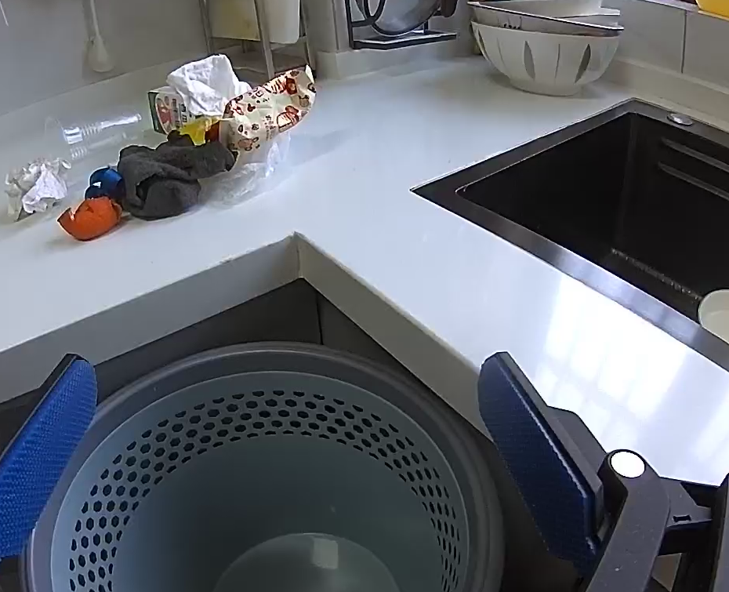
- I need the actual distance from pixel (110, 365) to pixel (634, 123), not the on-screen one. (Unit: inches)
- I get 24.3 inches.
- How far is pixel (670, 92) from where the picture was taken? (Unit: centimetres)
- Around 54.7 centimetres.
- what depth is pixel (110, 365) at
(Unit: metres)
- 0.279 metres.
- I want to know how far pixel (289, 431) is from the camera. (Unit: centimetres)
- Looks like 36.3 centimetres.
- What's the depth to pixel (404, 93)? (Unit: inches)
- 22.2 inches.
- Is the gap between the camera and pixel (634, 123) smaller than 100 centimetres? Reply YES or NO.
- YES
